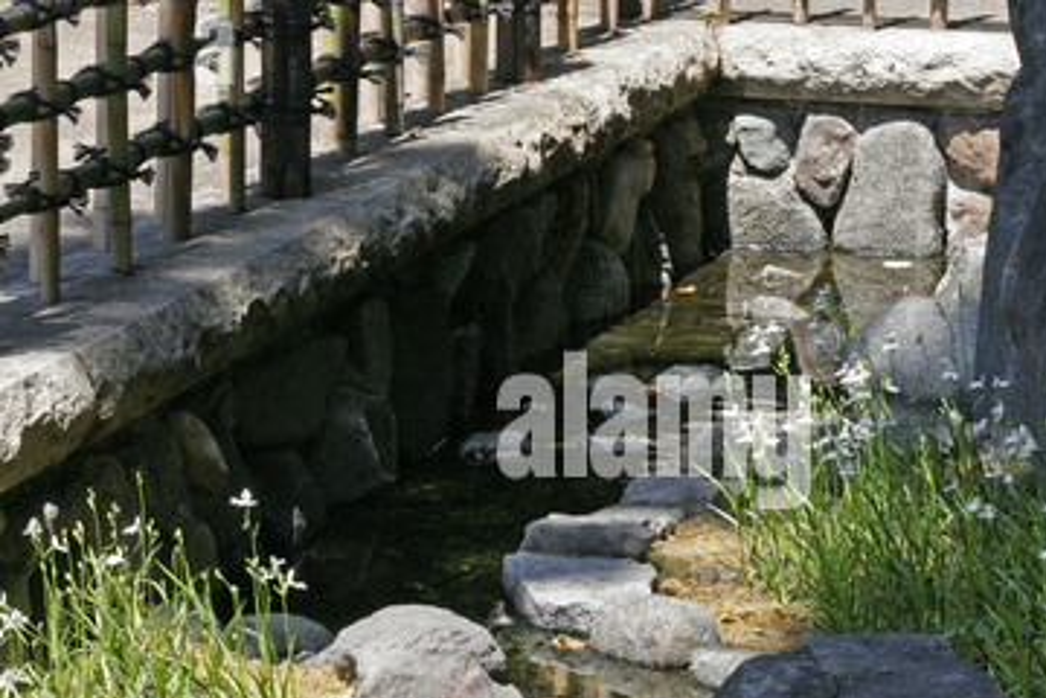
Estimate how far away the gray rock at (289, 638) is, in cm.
904.6
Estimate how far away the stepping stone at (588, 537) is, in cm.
1044.1
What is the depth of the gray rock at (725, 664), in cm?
897.7
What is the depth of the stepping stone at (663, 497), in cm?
1125.1
